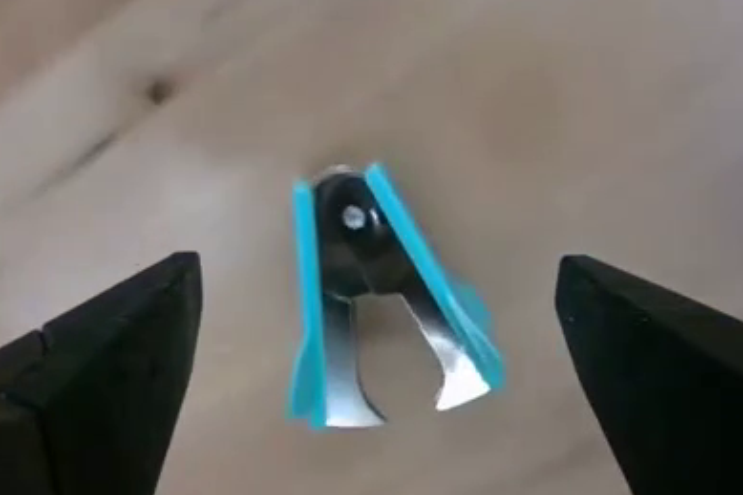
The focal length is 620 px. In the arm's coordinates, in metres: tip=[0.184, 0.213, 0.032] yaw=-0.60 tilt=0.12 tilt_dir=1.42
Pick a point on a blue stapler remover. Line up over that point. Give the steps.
Blue stapler remover: at (363, 255)
Going straight down, the gripper lands at: (381, 250)
Error right in the picture ≈ -0.004 m
Error up in the picture ≈ -0.001 m
Picture right, in the arm's axes = (cos(yaw), sin(yaw)) = (cos(-0.60), sin(-0.60)) = (0.825, -0.565)
Picture up, in the arm's axes = (-sin(yaw), cos(yaw)) = (0.565, 0.825)
Move = error right · picture right + error up · picture up = -0.004 · (0.825, -0.565) + (-0.001) · (0.565, 0.825) = (-0.004, 0.001) m
Goal = tip + move = (0.184, 0.213) + (-0.004, 0.001) = (0.180, 0.214) m
Length of the move = √((-0.004)² + 0.001²) = 0.004 m
Already lined up (within 0.02 m)? 0.004 < 0.02, so yes
